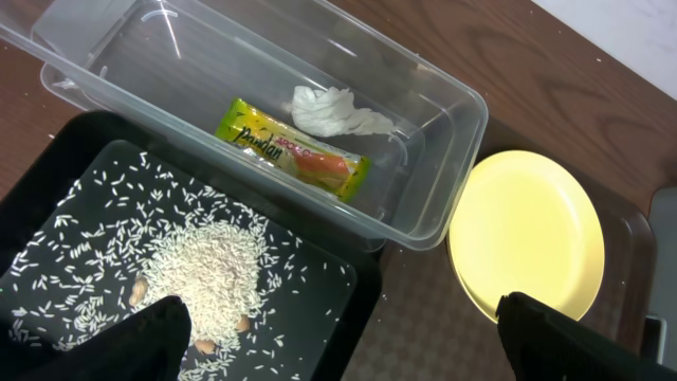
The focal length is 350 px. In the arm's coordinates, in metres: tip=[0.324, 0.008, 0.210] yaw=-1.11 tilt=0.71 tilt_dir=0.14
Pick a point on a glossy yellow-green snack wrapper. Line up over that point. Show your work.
Glossy yellow-green snack wrapper: at (293, 150)
Where the gripper would land: (275, 279)
Gap right in the image ≈ 0.010 m
Gap up in the image ≈ 0.112 m
Image right, in the arm's axes = (cos(yaw), sin(yaw)) = (cos(-1.11), sin(-1.11)) = (0.445, -0.896)
Image up, in the arm's axes = (-sin(yaw), cos(yaw)) = (0.896, 0.445)
Move = gap right × image right + gap up × image up = 0.010 × (0.445, -0.896) + 0.112 × (0.896, 0.445) = (0.105, 0.041) m
New position = tip + move = (0.324, 0.008) + (0.105, 0.041) = (0.429, 0.049) m
Length of the move = √(0.105² + 0.041²) = 0.113 m
Already lined up (within 0.02 m)? 0.113 ≥ 0.02, so no
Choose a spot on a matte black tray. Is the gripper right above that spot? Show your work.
Matte black tray: at (349, 307)
Where the gripper would land: (275, 279)
Gap right in the image ≈ 0.067 m
Gap up in the image ≈ -0.025 m
Image right, in the arm's axes = (cos(yaw), sin(yaw)) = (cos(-1.11), sin(-1.11)) = (0.445, -0.896)
Image up, in the arm's axes = (-sin(yaw), cos(yaw)) = (0.896, 0.445)
Move = gap right × image right + gap up × image up = 0.067 × (0.445, -0.896) + (-0.025) × (0.896, 0.445) = (0.007, -0.071) m
New position = tip + move = (0.324, 0.008) + (0.007, -0.071) = (0.331, -0.063) m
Length of the move = √(0.007² + (-0.071)²) = 0.071 m
Lined up (within 0.02 m)? 0.071 ≥ 0.02, so no
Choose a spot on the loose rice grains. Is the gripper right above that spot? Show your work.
Loose rice grains: at (201, 269)
Where the gripper would land: (275, 279)
Gap right in the image ≈ -0.061 m
Gap up in the image ≈ 0.008 m
Image right, in the arm's axes = (cos(yaw), sin(yaw)) = (cos(-1.11), sin(-1.11)) = (0.445, -0.896)
Image up, in the arm's axes = (-sin(yaw), cos(yaw)) = (0.896, 0.445)
Move = gap right × image right + gap up × image up = -0.061 × (0.445, -0.896) + 0.008 × (0.896, 0.445) = (-0.020, 0.058) m
New position = tip + move = (0.324, 0.008) + (-0.020, 0.058) = (0.304, 0.066) m
Length of the move = √((-0.020)² + 0.058²) = 0.061 m
Lined up (within 0.02 m)? 0.061 ≥ 0.02, so no
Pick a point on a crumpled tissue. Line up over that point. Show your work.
Crumpled tissue: at (333, 111)
Where the gripper would land: (275, 279)
Gap right in the image ≈ 0.041 m
Gap up in the image ≈ 0.143 m
Image right, in the arm's axes = (cos(yaw), sin(yaw)) = (cos(-1.11), sin(-1.11)) = (0.445, -0.896)
Image up, in the arm's axes = (-sin(yaw), cos(yaw)) = (0.896, 0.445)
Move = gap right × image right + gap up × image up = 0.041 × (0.445, -0.896) + 0.143 × (0.896, 0.445) = (0.146, 0.027) m
New position = tip + move = (0.324, 0.008) + (0.146, 0.027) = (0.470, 0.035) m
Length of the move = √(0.146² + 0.027²) = 0.148 m
Already lined up (within 0.02 m)? 0.148 ≥ 0.02, so no
